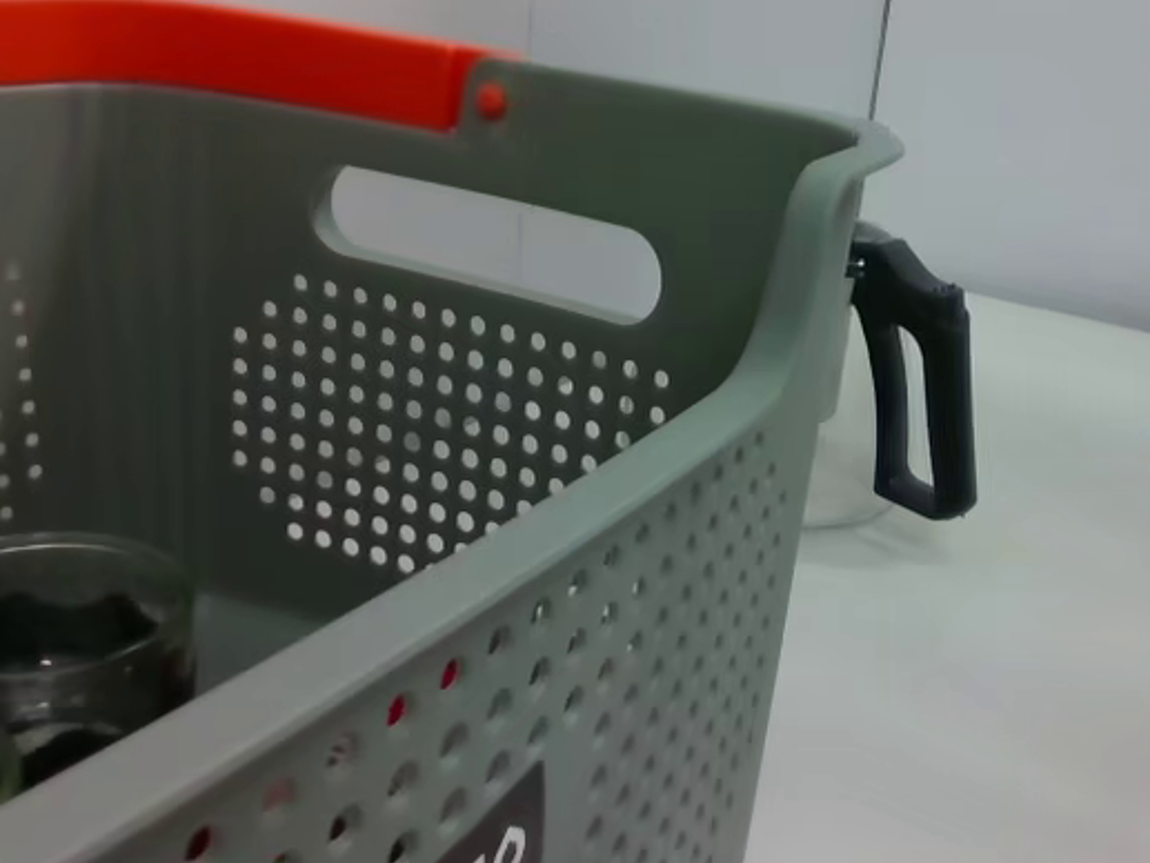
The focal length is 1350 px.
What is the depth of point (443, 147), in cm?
37.4
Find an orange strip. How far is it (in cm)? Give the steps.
Location: (56, 41)
Edge pixels: (239, 94), (248, 12)
Size in the image = sqrt((248 - 239)^2 + (94 - 12)^2) = 82 px
True size ≈ 2.3 cm
Depth = focal length * true size / size in the image = 1350 * 2.3 / 82 = 37.9 cm
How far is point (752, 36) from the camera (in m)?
0.78
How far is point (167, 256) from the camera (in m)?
0.41
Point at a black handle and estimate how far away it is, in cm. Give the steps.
Location: (897, 296)
Edge pixels: (902, 241), (935, 517)
Size in the image = sqrt((935 - 902)^2 + (517 - 241)^2) = 278 px
True size ≈ 10.6 cm
Depth = focal length * true size / size in the image = 1350 * 10.6 / 278 = 51.5 cm
